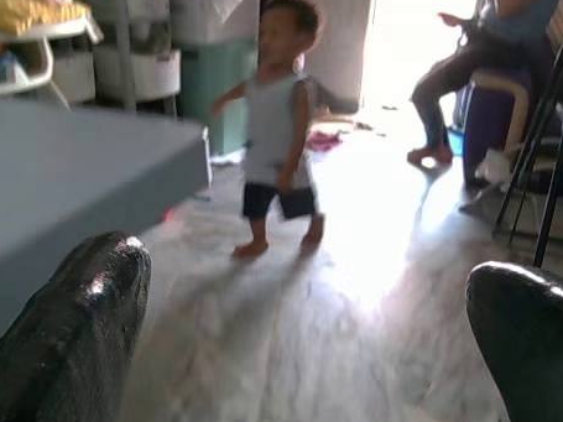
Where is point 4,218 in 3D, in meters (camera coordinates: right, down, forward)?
(-0.142, 0.004, 0.255)

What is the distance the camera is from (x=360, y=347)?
1.25 m

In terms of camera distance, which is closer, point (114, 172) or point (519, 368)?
point (519, 368)

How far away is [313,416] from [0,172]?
35.06 inches

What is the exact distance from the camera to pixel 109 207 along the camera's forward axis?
0.31m

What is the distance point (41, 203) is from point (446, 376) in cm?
111.1

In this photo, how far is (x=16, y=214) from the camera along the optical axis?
0.26 meters

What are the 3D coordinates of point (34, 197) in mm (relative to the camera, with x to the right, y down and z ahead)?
(-138, -7, 279)

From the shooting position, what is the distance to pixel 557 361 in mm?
73

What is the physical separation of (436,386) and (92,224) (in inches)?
40.99

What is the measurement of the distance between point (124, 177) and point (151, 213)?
0.125 feet

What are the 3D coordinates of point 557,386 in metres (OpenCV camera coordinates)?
(0.041, 0.026, 0.073)

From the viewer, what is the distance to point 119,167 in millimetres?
327

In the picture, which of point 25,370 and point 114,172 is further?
point 114,172

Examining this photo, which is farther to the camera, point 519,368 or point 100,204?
point 100,204

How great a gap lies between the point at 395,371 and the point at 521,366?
117.1 centimetres

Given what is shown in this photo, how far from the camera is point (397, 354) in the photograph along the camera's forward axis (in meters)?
1.23

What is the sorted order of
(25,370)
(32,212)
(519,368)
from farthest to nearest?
1. (32,212)
2. (519,368)
3. (25,370)

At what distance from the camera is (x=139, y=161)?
0.34 metres

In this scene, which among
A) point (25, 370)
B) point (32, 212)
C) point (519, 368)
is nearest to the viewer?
point (25, 370)

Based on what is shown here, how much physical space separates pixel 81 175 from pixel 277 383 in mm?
917

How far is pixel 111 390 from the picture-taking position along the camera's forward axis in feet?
0.26

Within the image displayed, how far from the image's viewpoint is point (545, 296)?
7.9 cm
